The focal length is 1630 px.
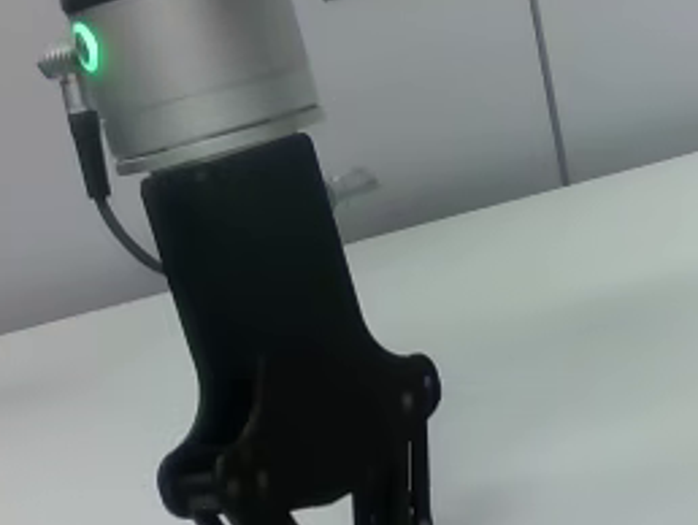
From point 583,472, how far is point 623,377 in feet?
0.208

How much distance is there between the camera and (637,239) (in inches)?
27.64

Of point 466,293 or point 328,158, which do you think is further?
point 328,158

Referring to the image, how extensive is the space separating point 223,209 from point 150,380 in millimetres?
304

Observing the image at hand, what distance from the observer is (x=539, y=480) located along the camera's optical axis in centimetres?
55.0

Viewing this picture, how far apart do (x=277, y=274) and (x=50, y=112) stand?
41.9cm

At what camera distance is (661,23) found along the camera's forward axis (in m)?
0.804

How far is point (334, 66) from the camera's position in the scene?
0.806 metres

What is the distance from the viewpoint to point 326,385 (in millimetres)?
409

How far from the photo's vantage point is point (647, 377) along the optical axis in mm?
595

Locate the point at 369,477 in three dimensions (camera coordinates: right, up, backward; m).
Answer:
(0.005, -0.056, -0.422)

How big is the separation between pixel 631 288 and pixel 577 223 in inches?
3.01

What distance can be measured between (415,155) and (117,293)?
0.164 metres

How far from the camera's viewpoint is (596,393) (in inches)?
23.31

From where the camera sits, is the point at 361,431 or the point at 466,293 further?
the point at 466,293

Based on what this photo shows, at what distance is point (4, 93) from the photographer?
789mm

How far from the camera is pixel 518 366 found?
624 millimetres

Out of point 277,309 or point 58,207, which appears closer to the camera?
point 277,309

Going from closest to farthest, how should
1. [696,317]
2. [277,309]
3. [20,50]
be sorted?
[277,309] → [696,317] → [20,50]

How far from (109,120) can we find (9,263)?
0.434 m

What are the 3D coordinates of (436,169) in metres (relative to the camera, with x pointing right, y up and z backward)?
(0.044, 0.047, -0.830)

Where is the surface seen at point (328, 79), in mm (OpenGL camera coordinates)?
(-10, 89, -809)

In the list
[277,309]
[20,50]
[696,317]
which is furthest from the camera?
[20,50]
